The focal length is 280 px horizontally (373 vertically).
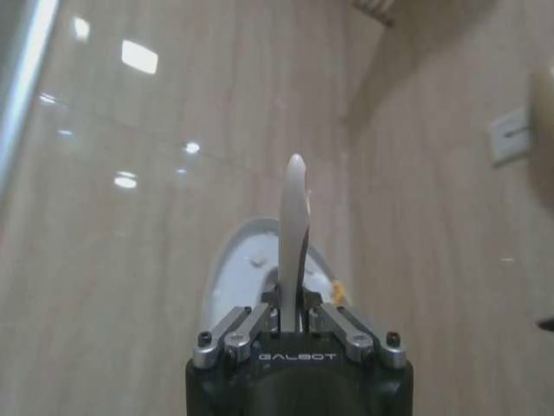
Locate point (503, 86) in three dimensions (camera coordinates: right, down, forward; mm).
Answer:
(584, -246, 731)

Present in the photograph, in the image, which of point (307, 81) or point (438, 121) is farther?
point (307, 81)

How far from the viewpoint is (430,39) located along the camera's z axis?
958 mm

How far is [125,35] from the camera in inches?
33.00

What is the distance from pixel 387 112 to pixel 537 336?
0.687 meters

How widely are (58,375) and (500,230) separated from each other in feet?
3.442

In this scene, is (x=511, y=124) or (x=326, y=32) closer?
(x=511, y=124)

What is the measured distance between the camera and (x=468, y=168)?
77.4cm

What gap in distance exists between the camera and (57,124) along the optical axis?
71.0 centimetres

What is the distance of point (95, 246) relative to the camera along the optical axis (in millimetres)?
694

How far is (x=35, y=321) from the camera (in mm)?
609

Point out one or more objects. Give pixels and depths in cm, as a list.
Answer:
- toilet lid (229, 269): 56.7 cm

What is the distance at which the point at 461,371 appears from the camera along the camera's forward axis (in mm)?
707

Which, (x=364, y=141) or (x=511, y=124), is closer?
(x=511, y=124)

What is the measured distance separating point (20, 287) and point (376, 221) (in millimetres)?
1011

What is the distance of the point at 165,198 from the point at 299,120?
562 mm

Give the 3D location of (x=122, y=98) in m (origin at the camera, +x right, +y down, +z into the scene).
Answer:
(-0.451, -0.243, 0.802)

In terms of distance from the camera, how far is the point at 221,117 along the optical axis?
0.942 meters
